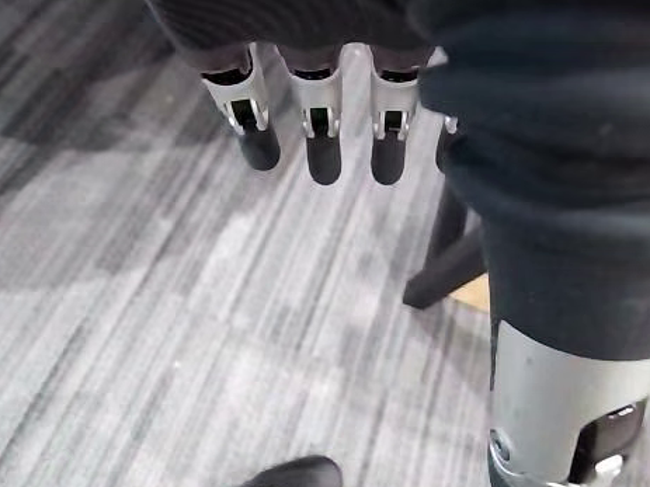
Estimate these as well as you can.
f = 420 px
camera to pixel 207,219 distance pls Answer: 64.3 centimetres
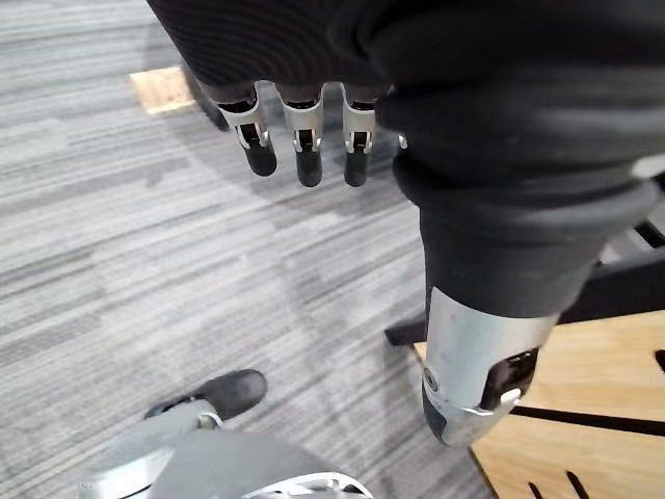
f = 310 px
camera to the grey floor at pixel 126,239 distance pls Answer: 57.5 centimetres
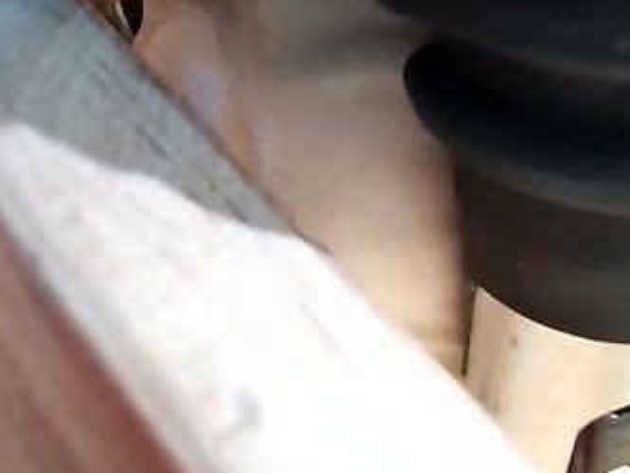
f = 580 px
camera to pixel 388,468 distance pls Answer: 4.1 centimetres
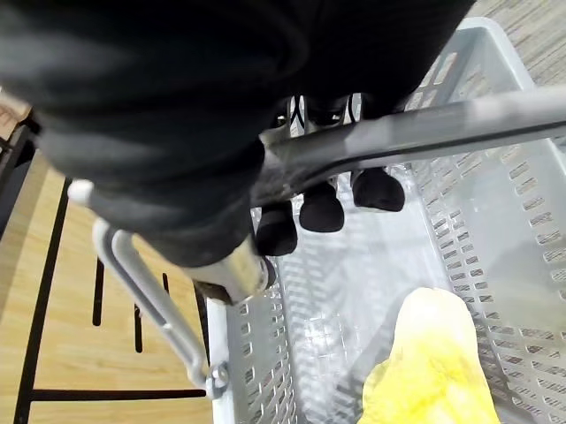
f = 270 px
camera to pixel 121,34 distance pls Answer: 3.6 centimetres
